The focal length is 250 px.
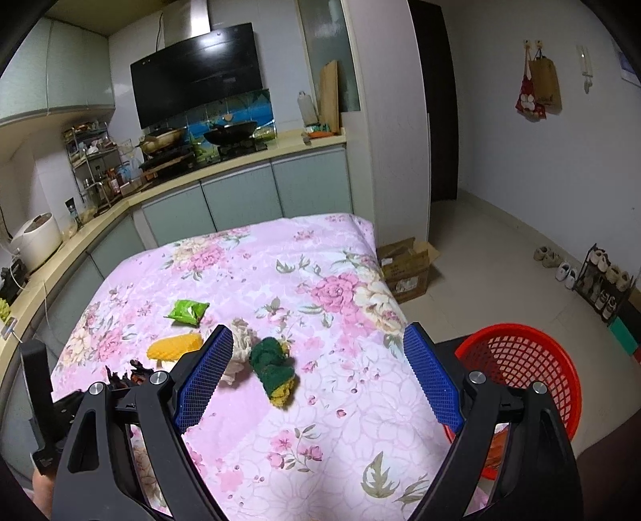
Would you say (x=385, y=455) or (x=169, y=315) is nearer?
(x=385, y=455)

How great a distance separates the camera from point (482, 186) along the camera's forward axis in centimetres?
184.2

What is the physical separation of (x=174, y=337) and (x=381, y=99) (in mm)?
1028

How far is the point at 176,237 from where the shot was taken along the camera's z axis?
1168 mm

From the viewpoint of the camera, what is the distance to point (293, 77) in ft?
4.321

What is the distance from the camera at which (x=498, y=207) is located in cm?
172.4

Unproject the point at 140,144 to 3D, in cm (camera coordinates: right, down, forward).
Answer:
(-102.4, -68.3, 101.6)

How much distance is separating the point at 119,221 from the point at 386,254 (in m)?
1.344

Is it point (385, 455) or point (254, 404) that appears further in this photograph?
point (254, 404)

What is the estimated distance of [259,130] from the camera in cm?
146.8

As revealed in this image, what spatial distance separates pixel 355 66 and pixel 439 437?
109.1cm

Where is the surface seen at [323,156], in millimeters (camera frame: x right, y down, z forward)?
(25, -534, 1154)

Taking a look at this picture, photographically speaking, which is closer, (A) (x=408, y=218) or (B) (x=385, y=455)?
(B) (x=385, y=455)

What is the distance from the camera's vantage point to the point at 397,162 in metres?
0.975

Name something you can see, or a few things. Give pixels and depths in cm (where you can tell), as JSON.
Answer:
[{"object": "shoe rack", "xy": [605, 285]}, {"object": "red mesh basket", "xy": [517, 361]}, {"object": "kitchen counter", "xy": [240, 160], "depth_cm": 107.4}, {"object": "cardboard box", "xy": [409, 269], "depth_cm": 110.1}]

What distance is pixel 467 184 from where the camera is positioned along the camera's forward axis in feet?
6.627

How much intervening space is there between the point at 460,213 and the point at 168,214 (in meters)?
2.173

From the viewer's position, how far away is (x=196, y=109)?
126.5 centimetres
